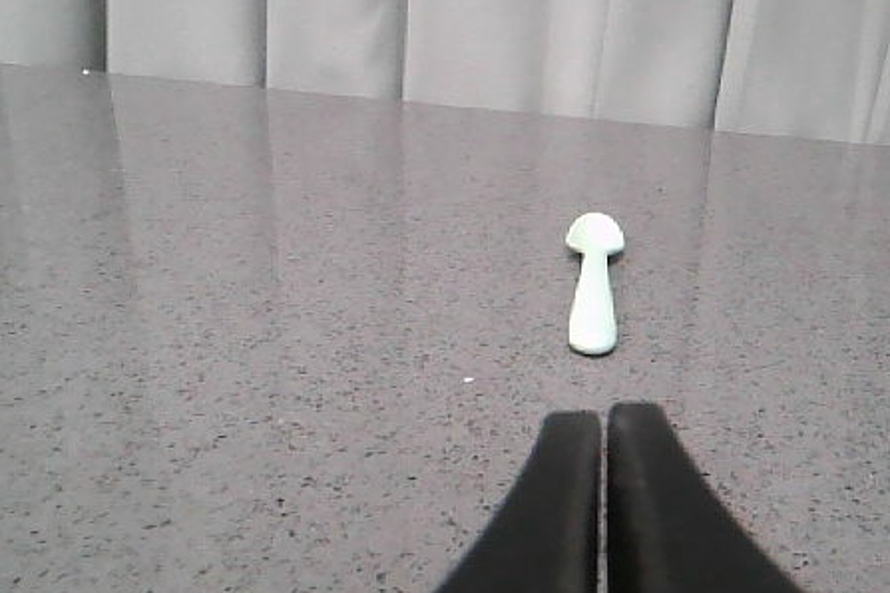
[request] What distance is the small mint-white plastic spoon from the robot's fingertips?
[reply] Roughly 42.6 centimetres
